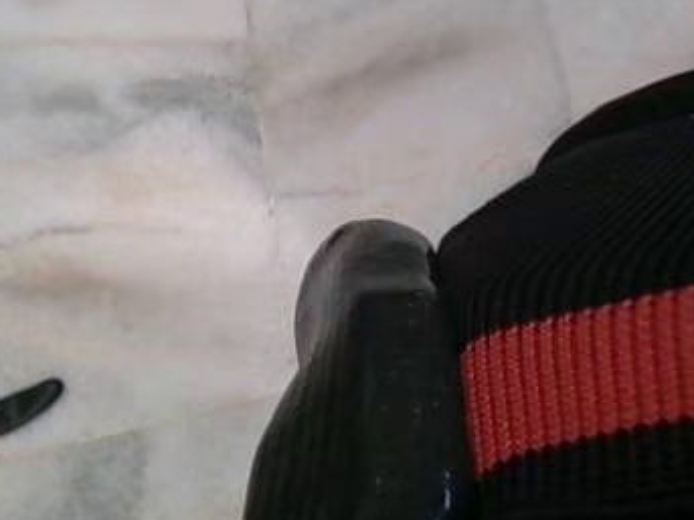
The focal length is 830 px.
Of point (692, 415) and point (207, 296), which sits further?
point (207, 296)

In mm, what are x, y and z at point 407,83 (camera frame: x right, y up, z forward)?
(64, 182, 832)

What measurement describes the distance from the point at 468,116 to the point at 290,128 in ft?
0.593

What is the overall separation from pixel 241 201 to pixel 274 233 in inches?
1.83

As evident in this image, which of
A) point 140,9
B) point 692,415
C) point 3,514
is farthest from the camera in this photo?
point 140,9

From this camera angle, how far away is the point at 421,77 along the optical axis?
83.4 cm

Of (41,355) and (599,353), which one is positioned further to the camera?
(41,355)

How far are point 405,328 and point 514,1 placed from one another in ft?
2.845

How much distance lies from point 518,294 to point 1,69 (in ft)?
2.910

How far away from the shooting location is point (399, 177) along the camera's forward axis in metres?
0.801

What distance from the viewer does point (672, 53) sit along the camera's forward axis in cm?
84.6

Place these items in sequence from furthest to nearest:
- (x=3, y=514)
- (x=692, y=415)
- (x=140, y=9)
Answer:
(x=140, y=9) > (x=3, y=514) > (x=692, y=415)

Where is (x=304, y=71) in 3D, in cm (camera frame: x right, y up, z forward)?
(-4.3, 19.5, 83.8)

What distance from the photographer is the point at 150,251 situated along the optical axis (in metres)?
0.776

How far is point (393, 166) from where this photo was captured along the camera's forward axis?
31.65 inches

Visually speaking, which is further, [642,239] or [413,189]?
[413,189]

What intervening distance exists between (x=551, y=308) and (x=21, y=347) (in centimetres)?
75.5

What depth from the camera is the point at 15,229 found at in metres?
0.786

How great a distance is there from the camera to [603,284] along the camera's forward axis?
60 mm

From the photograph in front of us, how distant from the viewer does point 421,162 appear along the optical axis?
31.70 inches

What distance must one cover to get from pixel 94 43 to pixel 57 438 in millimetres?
401

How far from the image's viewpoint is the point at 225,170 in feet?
2.634

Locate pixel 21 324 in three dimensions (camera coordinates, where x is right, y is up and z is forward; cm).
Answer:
(-29.3, -5.8, 75.5)
